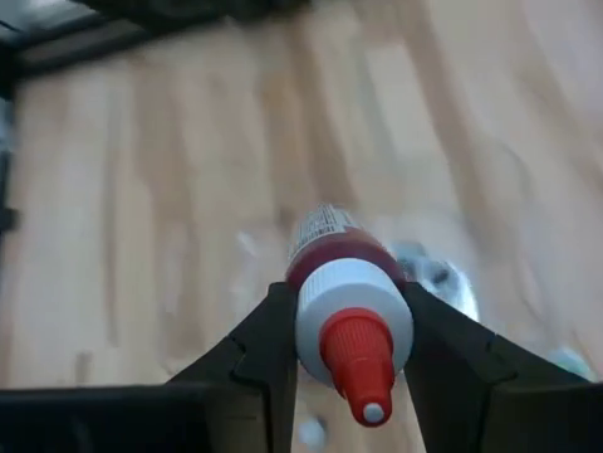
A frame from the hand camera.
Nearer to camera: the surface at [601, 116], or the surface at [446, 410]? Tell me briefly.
Should be the surface at [446, 410].
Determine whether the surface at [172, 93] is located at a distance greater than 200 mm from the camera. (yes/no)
yes
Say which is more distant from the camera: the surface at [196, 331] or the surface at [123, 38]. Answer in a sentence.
The surface at [123, 38] is farther.
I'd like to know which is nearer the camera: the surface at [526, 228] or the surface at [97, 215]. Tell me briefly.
Going with the surface at [526, 228].
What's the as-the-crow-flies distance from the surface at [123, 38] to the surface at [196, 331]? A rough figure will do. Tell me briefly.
About 408 mm, straight-line.
